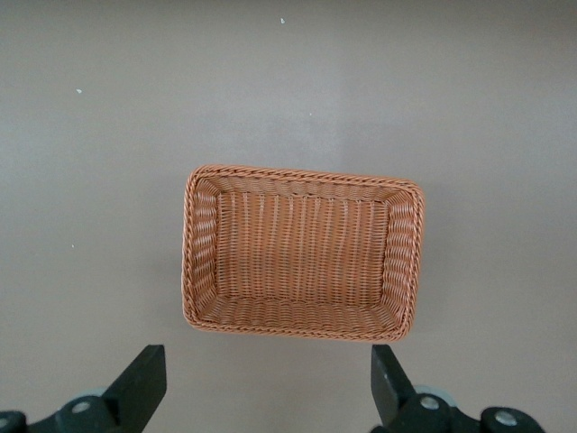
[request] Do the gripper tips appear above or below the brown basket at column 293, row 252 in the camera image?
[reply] The gripper tips appear below the brown basket at column 293, row 252 in the camera image.
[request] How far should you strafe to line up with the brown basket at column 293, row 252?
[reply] About 1.3 centimeters right.
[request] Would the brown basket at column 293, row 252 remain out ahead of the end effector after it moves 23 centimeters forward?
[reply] Yep
